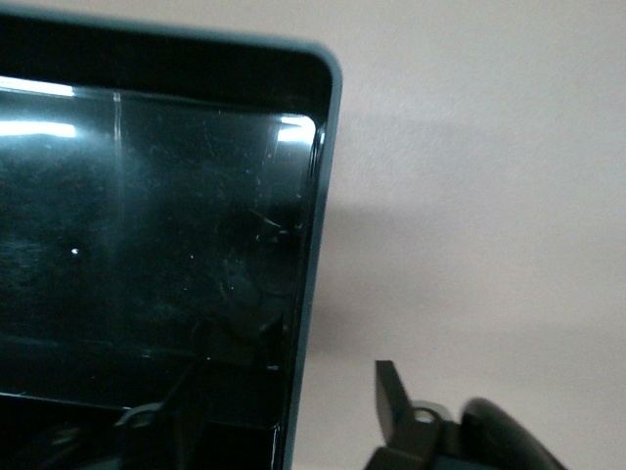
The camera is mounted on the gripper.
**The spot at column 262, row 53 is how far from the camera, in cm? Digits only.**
13.5

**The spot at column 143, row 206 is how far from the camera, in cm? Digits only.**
25.6

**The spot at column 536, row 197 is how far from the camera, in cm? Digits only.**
25.1

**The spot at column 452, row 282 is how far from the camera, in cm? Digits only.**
26.1

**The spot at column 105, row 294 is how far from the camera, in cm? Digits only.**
26.7

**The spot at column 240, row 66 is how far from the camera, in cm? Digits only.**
15.6

